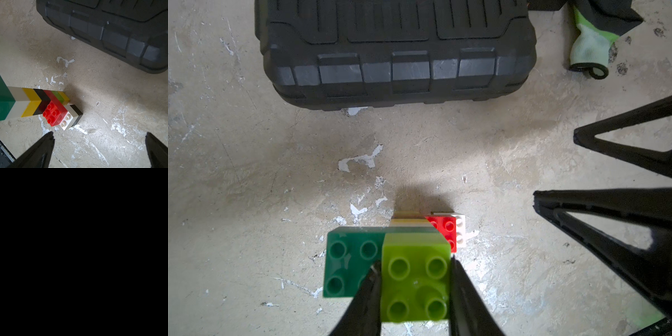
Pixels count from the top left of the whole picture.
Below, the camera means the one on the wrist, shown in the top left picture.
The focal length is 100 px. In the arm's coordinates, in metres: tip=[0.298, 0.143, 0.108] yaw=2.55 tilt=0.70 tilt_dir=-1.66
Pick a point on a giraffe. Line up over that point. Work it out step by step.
Giraffe: pixel (28, 102)
Going straight down, the gripper lands at: (117, 118)
Error right in the picture ≈ -0.112 m
Error up in the picture ≈ 0.030 m
Picture right, in the arm's axes = (cos(yaw), sin(yaw)) = (cos(2.55), sin(2.55)) = (-0.830, 0.558)
Picture up, in the arm's axes = (-sin(yaw), cos(yaw)) = (-0.558, -0.830)
Move = error right × picture right + error up × picture up = -0.112 × (-0.830, 0.558) + 0.030 × (-0.558, -0.830) = (0.076, -0.087) m
Goal = tip + move = (0.298, 0.143) + (0.076, -0.087) = (0.374, 0.056) m
Length of the move = √(0.076² + (-0.087)²) = 0.116 m
Lined up to begin with (within 0.02 m)? 0.116 ≥ 0.02, so no
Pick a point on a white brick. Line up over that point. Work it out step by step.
White brick: pixel (67, 119)
Going straight down, the gripper lands at: (117, 118)
Error right in the picture ≈ -0.081 m
Error up in the picture ≈ 0.000 m
Picture right, in the arm's axes = (cos(yaw), sin(yaw)) = (cos(2.55), sin(2.55)) = (-0.830, 0.558)
Picture up, in the arm's axes = (-sin(yaw), cos(yaw)) = (-0.558, -0.830)
Move = error right × picture right + error up × picture up = -0.081 × (-0.830, 0.558) + 0.000 × (-0.558, -0.830) = (0.067, -0.045) m
Goal = tip + move = (0.298, 0.143) + (0.067, -0.045) = (0.365, 0.098) m
Length of the move = √(0.067² + (-0.045)²) = 0.081 m
Lined up to begin with (within 0.02 m)? 0.081 ≥ 0.02, so no
